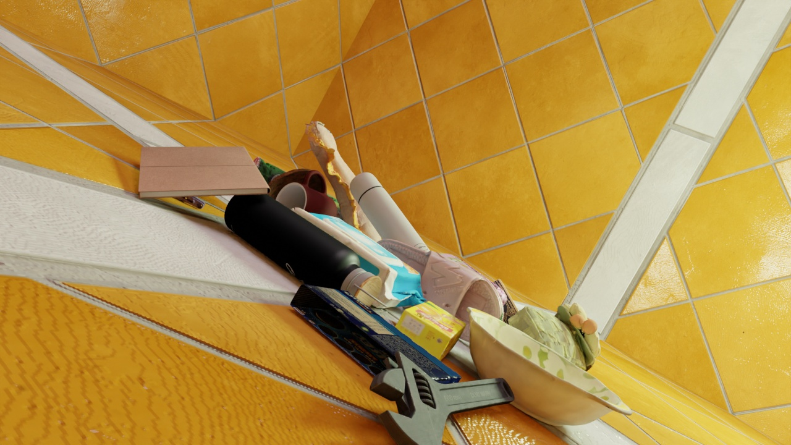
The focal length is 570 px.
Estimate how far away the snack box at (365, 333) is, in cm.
51.1
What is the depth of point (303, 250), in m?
0.615
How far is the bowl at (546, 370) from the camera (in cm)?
65.1
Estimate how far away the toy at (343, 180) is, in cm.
102.4
